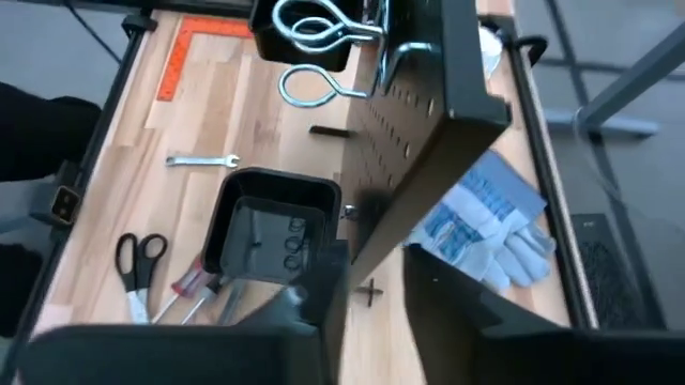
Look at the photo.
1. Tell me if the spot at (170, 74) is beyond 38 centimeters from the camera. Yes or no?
Yes
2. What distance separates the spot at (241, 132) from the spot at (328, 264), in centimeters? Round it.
~54 centimeters
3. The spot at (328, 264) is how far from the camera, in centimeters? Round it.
~9 centimeters
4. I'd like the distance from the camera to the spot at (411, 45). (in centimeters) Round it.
~14 centimeters
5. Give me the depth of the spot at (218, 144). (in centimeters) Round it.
~57 centimeters
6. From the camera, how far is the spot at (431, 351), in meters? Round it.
~0.08 meters
